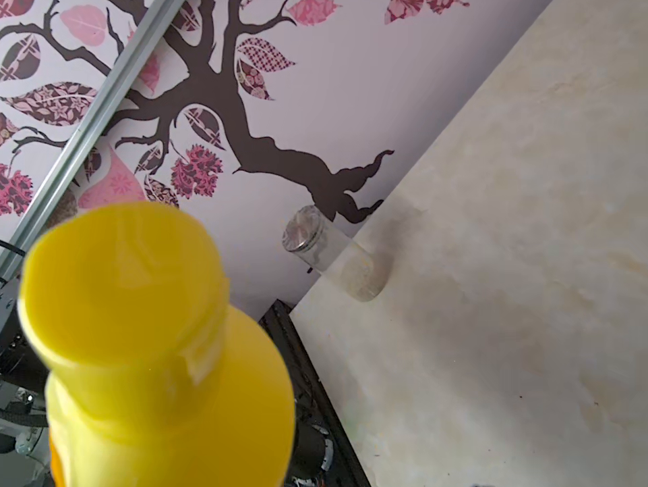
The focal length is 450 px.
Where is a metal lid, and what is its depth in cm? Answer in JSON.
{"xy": [304, 228], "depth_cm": 63.2}
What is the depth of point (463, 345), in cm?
53.1
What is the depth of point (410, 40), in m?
0.722
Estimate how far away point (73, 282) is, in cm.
6.1
